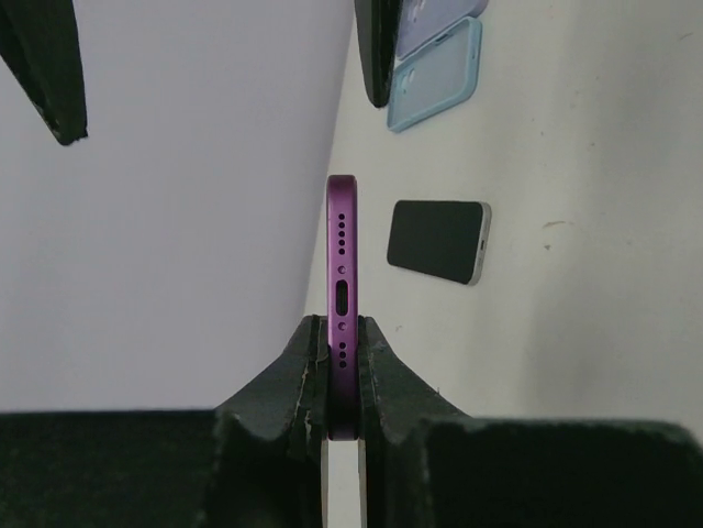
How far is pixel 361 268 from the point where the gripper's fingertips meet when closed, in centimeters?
45.0

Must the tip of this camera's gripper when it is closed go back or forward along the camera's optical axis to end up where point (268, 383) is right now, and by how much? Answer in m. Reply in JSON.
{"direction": "back", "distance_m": 0.058}

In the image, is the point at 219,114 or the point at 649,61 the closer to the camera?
the point at 649,61

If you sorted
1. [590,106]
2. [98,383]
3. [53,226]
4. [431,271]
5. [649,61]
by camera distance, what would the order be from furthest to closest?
[98,383], [53,226], [431,271], [590,106], [649,61]

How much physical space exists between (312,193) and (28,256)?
0.398 m

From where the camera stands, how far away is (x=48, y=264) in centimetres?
62.5

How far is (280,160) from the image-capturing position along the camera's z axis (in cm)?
72.0

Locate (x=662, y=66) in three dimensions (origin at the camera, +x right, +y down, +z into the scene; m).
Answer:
(0.175, -0.111, 0.266)

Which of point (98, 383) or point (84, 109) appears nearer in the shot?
point (84, 109)

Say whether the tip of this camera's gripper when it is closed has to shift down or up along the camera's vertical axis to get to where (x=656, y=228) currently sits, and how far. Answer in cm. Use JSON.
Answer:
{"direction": "up", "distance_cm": 3.9}

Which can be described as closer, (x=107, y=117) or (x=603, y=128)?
(x=603, y=128)

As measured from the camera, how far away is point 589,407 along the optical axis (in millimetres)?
283

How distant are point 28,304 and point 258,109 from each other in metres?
0.409

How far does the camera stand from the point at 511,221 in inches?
14.35

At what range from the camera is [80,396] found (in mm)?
669

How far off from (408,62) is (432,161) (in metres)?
0.133

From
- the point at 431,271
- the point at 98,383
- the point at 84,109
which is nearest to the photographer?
the point at 84,109

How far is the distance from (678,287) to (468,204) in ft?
0.605

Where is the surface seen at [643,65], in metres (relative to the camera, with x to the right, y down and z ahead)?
(0.171, -0.116, 0.277)

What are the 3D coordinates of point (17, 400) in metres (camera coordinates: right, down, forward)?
(-0.454, 0.185, 0.637)

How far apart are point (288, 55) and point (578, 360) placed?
1.928 feet

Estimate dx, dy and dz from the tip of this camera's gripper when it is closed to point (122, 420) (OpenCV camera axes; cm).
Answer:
(-1.5, -0.9, -11.6)

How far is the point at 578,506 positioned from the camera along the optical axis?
0.097 feet

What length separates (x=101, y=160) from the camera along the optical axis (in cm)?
62.8

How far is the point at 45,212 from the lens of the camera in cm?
61.2

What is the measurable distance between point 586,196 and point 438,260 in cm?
15.5

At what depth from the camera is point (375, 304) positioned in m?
0.558
